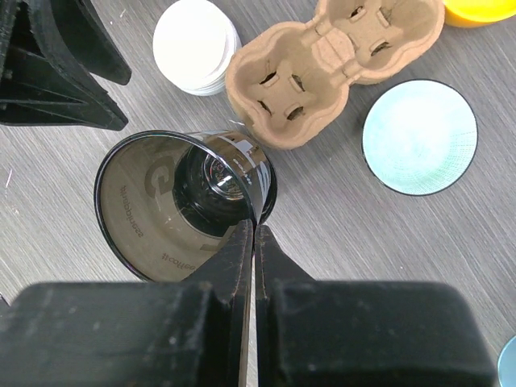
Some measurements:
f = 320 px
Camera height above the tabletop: 37 cm
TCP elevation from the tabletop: 22 cm
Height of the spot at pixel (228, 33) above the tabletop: 5 cm
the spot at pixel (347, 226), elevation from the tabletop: 0 cm
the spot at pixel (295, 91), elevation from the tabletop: 3 cm
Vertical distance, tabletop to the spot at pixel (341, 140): 0 cm
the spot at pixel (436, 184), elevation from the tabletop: 5 cm
